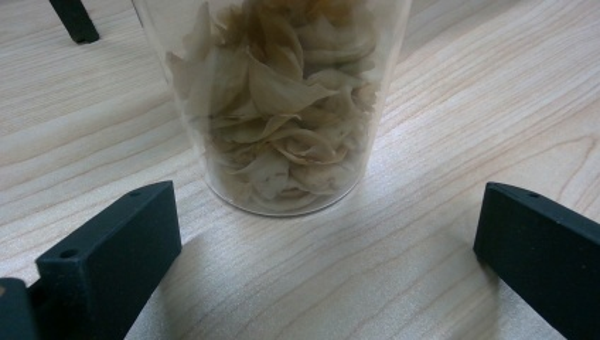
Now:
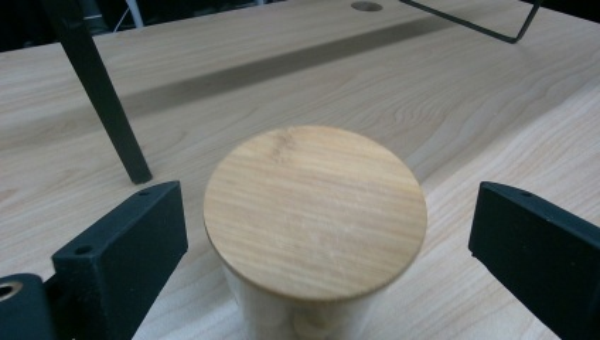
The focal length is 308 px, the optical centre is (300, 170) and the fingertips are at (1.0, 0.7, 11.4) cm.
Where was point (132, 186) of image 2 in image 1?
[74, 46]
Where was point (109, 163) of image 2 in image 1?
[47, 26]
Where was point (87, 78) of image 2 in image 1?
out of view
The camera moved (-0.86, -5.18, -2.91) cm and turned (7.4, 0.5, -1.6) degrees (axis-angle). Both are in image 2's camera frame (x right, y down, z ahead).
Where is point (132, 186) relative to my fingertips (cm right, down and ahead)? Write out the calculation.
Same point in image 1: (74, 46)
Lens distortion: small
Corrected for the turn = (74, 46) rotated by (-7.4, -0.5, 1.6) degrees = (83, 84)
Shift in y = 84 - 186 = -102 px
Pixels from centre = 84 - 170 = -86 px
Depth = (focal length * move down - pixels from centre * move ahead) / shift = (308 * (-5.18) - (-86) * (-2.91)) / (-102) = (-1595.44 - 250.26) / (-102) = -1845.7 / (-102) = 18.1 cm
Right of the camera = (x - centre x) * depth / focal length = (132 - 300) * 18.1 / 308 = -9.9 cm
Down from the camera = (y - centre y) * depth / focal length = (186 - 170) * 18.1 / 308 = 0.9 cm
Offset = (right, down, depth) - fingertips = (-9.9, 0.9, 18.1) - (1.0, 0.7, 11.4) = (-10.9, 0.2, 6.7) cm
Would the fingertips close on that exact spot? no
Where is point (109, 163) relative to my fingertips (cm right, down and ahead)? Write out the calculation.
Same point in image 1: (47, 26)
Lens distortion: small
Corrected for the turn = (47, 26) rotated by (-7.4, -0.5, 1.6) degrees = (59, 65)
Shift in y = 65 - 163 = -98 px
Pixels from centre = 65 - 170 = -105 px
Depth = (focal length * move down - pixels from centre * move ahead) / shift = (308 * (-5.18) - (-105) * (-2.91)) / (-98) = (-1595.44 - 305.55) / (-98) = -1900.99 / (-98) = 19.4 cm
Right of the camera = (x - centre x) * depth / focal length = (109 - 300) * 19.4 / 308 = -12.0 cm
Down from the camera = (y - centre y) * depth / focal length = (163 - 170) * 19.4 / 308 = -0.4 cm
Offset = (right, down, depth) - fingertips = (-12.0, -0.4, 19.4) - (1.0, 0.7, 11.4) = (-13.0, -1.1, 8.0) cm
Would the fingertips close on that exact spot? no
